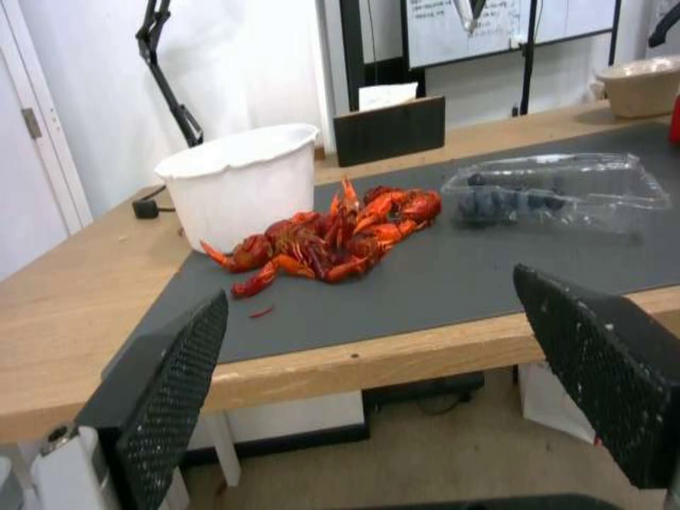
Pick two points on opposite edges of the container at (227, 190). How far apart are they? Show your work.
True size ≈ 18.9 cm
Endpoints: (178, 214), (313, 149)
Size in the image = √((313 − 178)² + (214 − 149)²) = 150 px
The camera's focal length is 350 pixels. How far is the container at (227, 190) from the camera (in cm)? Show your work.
Distance = focal length × true size / size in the image = 350 × 18.9 / 150 = 44.1 cm
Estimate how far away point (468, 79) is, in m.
2.870
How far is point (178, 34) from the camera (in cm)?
80.1
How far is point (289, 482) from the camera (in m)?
1.107
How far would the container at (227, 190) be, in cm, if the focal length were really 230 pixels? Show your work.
Distance = focal length × true size / size in the image = 230 × 18.9 / 150 = 29.0 cm
